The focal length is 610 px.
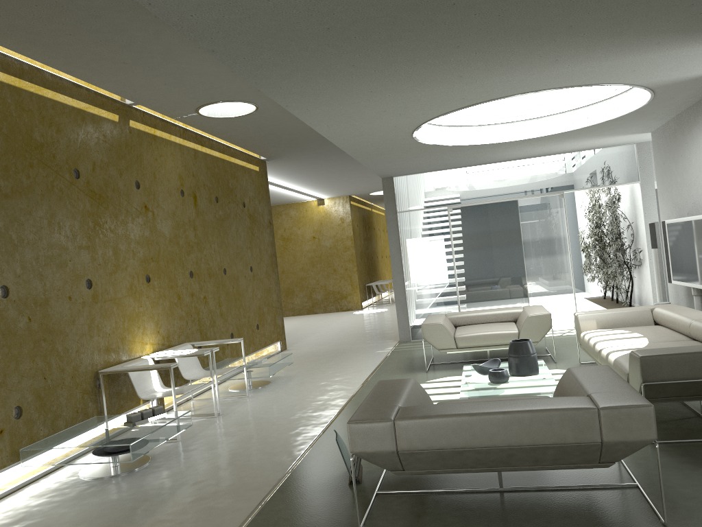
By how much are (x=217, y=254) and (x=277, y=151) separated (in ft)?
7.89

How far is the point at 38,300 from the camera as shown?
4.83 m

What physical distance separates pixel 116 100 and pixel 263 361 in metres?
3.35

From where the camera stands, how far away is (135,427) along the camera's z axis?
4685 millimetres

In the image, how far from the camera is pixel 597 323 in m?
6.31

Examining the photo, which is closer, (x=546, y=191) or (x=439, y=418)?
(x=439, y=418)

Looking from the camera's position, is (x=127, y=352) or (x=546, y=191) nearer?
(x=127, y=352)

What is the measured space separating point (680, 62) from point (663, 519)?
3.72m

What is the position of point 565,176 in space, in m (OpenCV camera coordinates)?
(3.32, -1.34, 9.39)

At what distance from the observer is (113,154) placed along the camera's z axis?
6080 mm

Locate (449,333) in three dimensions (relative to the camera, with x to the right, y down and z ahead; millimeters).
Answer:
(1145, 810, 7077)

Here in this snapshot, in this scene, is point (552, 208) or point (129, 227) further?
point (552, 208)

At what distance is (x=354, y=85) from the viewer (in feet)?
15.0

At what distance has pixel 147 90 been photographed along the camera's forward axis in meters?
6.05

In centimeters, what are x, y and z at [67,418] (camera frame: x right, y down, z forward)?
(-234, 128, 502)

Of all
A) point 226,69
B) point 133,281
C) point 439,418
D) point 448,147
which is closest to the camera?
point 439,418

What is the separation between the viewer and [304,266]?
1771 cm

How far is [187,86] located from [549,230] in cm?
591

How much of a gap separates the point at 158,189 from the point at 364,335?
550 cm

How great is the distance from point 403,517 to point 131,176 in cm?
463

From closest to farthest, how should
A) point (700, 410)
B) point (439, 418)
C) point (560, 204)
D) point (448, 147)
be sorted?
point (439, 418) < point (700, 410) < point (448, 147) < point (560, 204)

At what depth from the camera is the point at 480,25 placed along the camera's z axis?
363 cm

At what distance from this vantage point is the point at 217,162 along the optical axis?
8.58 metres
